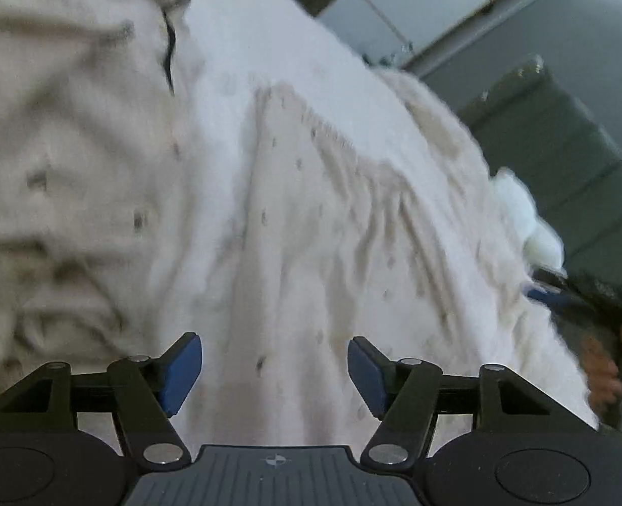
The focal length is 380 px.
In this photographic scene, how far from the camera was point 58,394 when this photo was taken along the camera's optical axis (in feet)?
0.214

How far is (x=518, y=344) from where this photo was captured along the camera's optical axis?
71.6 centimetres

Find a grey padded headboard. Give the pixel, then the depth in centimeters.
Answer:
[591, 177], 100.1 centimeters

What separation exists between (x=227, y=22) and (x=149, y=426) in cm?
49.2

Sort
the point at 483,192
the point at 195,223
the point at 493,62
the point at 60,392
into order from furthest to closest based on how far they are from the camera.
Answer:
the point at 493,62, the point at 483,192, the point at 195,223, the point at 60,392

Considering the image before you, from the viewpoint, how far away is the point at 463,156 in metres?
0.999

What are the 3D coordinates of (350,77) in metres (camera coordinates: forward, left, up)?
(0.739, -0.091, 0.375)

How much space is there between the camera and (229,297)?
0.683ft

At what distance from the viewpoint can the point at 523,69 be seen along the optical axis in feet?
3.996

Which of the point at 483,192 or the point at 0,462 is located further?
the point at 483,192

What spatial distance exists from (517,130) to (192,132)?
1.372 meters

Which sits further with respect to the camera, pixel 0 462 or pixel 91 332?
pixel 91 332

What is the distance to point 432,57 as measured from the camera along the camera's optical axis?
1645 mm

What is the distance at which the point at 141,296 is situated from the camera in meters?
0.159

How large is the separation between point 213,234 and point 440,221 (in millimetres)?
550

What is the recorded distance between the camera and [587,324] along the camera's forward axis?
273 millimetres

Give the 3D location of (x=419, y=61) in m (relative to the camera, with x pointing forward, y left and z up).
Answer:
(1.673, -0.571, 0.963)

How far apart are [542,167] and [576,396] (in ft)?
2.701
